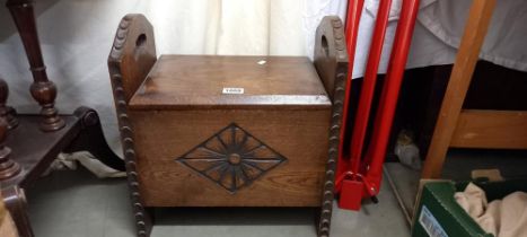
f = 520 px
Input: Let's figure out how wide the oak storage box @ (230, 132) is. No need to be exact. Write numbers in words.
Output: Forty-seven centimetres.
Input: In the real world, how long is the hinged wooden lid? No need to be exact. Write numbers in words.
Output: Forty-six centimetres.
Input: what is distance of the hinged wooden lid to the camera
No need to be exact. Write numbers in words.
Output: One hundred twenty-nine centimetres.
